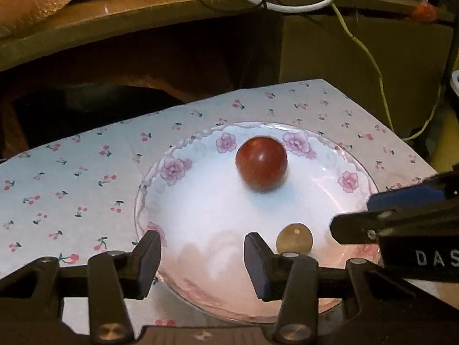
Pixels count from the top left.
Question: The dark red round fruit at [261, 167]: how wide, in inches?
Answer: Around 1.6 inches, I'd say.

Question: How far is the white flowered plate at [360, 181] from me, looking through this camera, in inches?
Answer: Around 9.0 inches.

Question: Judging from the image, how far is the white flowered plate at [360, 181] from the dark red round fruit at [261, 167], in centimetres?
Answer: Roughly 8.2 centimetres.

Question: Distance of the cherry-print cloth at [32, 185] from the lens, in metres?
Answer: 0.283 metres, roughly.

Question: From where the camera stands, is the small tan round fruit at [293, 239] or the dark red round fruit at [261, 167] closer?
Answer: It's the small tan round fruit.

